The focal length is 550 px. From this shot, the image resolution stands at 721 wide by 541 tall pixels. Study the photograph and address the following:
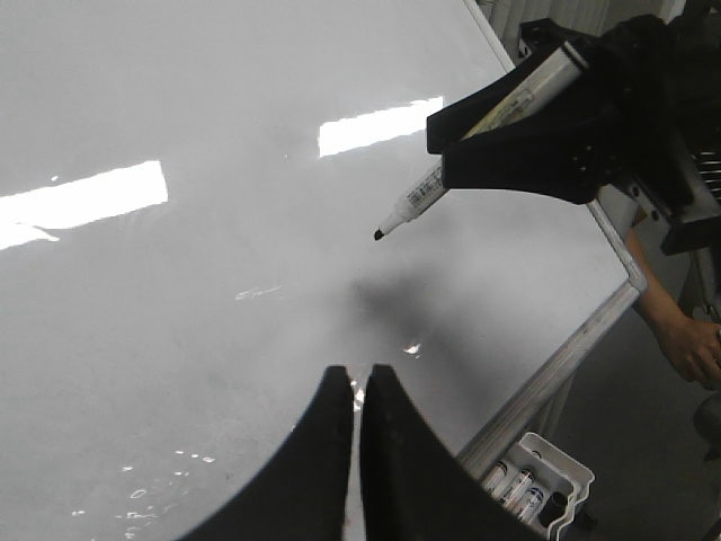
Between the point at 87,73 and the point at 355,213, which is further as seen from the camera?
the point at 355,213

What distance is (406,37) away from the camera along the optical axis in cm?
47.1

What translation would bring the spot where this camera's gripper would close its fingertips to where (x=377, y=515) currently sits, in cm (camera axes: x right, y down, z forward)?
(0.3, 0.6, -3.4)

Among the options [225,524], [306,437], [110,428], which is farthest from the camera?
[110,428]

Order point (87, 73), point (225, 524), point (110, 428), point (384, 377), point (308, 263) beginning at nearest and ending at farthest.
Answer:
1. point (225, 524)
2. point (384, 377)
3. point (110, 428)
4. point (87, 73)
5. point (308, 263)

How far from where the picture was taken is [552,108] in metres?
0.257

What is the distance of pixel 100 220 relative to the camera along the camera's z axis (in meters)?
0.250

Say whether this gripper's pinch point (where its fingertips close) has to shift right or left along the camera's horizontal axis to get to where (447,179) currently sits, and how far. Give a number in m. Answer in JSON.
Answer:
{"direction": "right", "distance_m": 0.042}

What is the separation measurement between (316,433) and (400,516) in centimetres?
2.3

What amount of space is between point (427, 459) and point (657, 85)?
22.6 cm

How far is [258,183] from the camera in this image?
312mm

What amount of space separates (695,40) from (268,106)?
0.223m

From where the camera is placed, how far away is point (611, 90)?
25.2cm

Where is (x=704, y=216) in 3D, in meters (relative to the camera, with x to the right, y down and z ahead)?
(0.140, -0.013, 0.229)

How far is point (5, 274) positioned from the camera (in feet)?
0.718

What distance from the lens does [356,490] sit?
0.348 feet

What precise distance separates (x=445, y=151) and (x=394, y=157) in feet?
0.474

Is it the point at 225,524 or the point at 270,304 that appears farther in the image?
the point at 270,304

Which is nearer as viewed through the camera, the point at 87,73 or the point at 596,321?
the point at 87,73

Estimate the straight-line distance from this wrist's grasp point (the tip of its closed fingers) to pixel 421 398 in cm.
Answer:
21.9

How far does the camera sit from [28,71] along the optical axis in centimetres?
25.1

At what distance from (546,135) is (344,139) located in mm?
158

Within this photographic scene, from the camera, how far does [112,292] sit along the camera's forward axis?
242mm

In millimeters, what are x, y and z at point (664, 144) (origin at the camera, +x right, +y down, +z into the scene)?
(128, -44, 237)

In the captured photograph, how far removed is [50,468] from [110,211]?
109 mm

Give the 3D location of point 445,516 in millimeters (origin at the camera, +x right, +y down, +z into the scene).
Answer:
(10, 31, 65)

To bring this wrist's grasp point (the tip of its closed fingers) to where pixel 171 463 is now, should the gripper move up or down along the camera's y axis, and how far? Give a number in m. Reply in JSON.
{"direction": "down", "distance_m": 0.055}
